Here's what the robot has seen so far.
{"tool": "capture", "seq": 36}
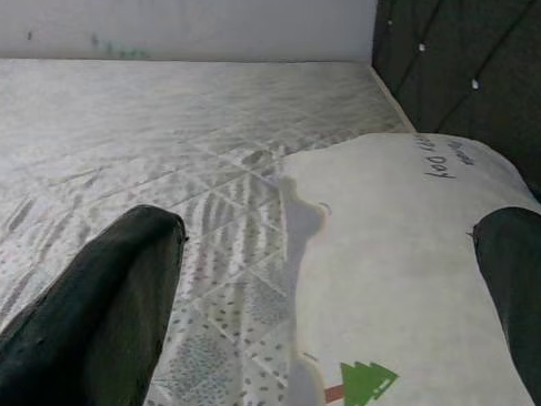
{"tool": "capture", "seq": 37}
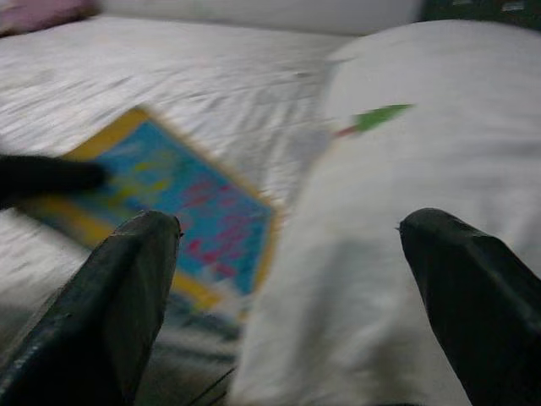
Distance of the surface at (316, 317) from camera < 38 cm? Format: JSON {"value": true}
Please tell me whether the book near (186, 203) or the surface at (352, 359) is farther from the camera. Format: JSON {"value": "book near (186, 203)"}
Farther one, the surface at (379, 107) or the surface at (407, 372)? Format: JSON {"value": "surface at (379, 107)"}
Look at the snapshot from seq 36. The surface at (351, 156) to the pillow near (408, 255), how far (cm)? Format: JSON {"value_cm": 21.8}
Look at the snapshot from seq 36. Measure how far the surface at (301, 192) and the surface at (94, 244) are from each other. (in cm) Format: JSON {"value_cm": 51.6}
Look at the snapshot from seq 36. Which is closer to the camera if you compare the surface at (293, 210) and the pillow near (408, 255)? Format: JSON {"value": "pillow near (408, 255)"}
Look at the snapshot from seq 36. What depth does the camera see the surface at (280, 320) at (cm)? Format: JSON {"value_cm": 56.2}
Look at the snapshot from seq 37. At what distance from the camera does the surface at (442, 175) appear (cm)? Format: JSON {"value_cm": 19.3}
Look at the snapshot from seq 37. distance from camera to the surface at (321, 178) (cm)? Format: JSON {"value_cm": 23.7}
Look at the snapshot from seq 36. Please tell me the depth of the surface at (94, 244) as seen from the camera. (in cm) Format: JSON {"value_cm": 8.0}
